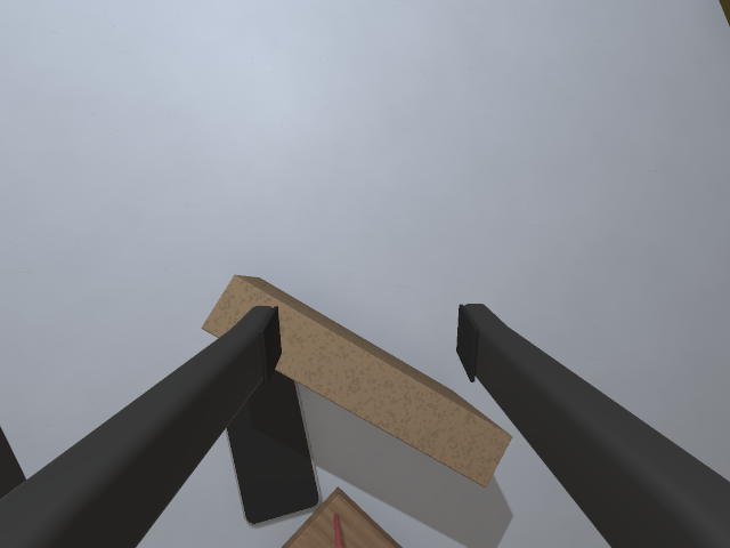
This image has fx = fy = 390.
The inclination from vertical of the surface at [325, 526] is 90°.
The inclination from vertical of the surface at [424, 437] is 90°.
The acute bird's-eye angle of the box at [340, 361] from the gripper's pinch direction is 32°.
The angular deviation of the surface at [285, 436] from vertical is 90°.
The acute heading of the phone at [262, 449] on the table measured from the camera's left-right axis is 78°.
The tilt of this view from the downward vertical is 8°.
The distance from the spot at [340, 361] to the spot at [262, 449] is 16.3 cm.
